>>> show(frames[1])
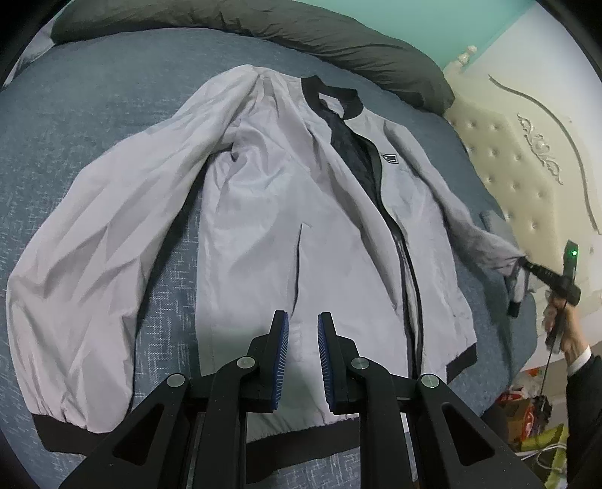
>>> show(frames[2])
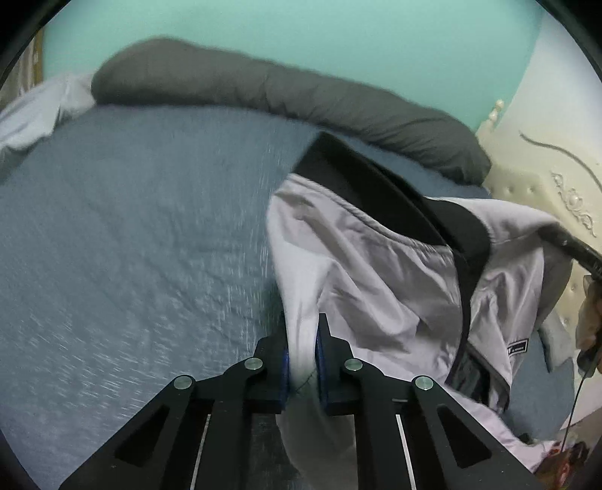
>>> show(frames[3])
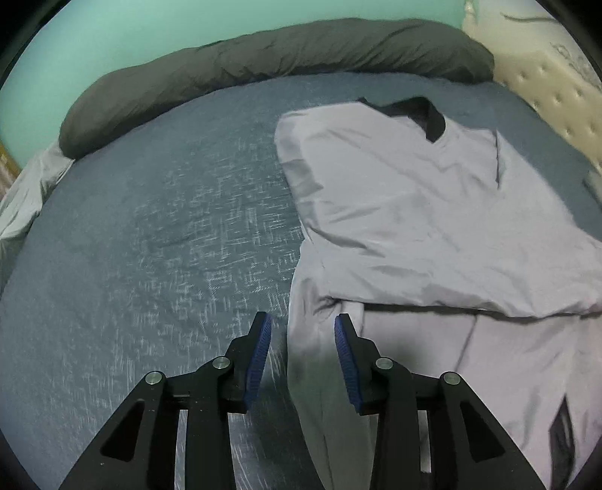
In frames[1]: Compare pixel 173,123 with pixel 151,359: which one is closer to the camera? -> pixel 151,359
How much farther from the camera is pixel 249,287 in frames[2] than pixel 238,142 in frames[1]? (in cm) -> 4.9 centimeters
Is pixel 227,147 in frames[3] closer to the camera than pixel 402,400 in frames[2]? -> no
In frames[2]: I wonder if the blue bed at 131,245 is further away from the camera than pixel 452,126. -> no
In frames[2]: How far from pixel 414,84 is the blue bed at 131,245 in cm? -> approximately 128.5 centimeters
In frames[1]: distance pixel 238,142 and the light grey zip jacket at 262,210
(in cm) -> approximately 10.5 centimeters
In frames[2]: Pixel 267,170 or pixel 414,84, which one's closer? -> pixel 267,170
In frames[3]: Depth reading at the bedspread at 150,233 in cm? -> approximately 24.3 centimeters
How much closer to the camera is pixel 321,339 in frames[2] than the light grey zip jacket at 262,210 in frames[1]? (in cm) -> 11.5 centimeters
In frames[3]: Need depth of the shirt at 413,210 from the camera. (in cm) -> approximately 19.3 centimeters
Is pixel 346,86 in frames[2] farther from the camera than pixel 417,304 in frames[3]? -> yes
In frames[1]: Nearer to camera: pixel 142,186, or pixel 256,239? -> pixel 142,186
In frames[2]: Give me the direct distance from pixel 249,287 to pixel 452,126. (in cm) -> approximately 113.0 centimeters
